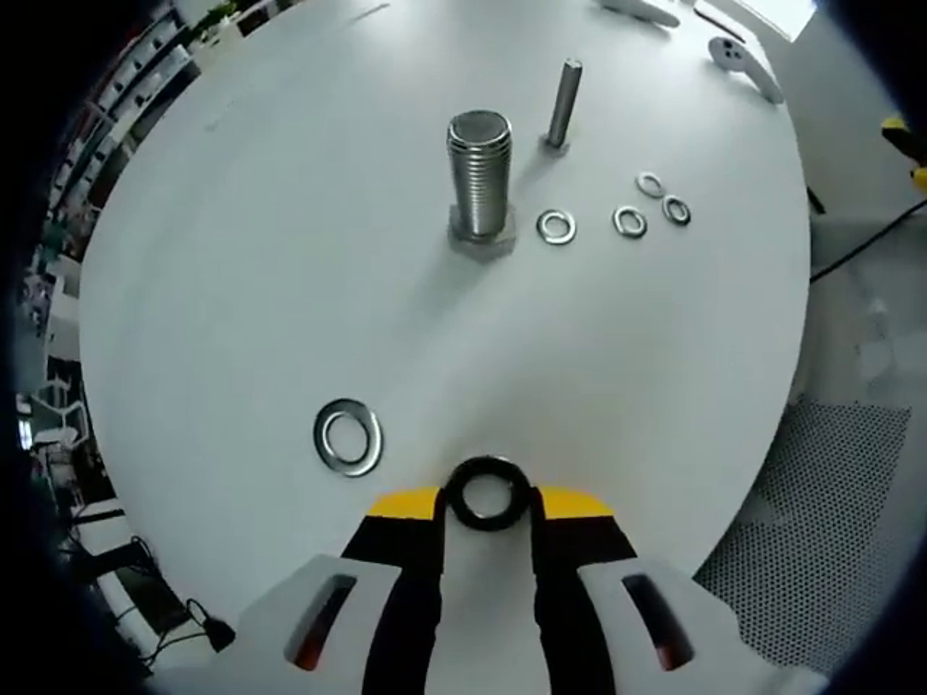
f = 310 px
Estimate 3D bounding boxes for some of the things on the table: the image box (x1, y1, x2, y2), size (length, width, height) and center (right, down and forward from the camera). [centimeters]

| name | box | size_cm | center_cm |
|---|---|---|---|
| thin silver bolt | [448, 110, 513, 239] | [2.1, 2.0, 6.6] | [0.5, -5.8, 10.6] |

